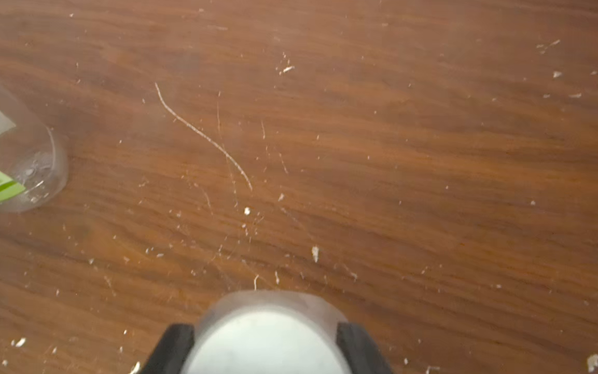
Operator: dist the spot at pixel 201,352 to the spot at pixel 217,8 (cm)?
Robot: 36.5 cm.
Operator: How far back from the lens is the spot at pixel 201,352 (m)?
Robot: 0.078 m.
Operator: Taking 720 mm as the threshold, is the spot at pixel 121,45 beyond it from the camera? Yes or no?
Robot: No.
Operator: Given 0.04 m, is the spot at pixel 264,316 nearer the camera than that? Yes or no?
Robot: No.
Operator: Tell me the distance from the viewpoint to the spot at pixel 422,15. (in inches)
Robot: 14.3 in.
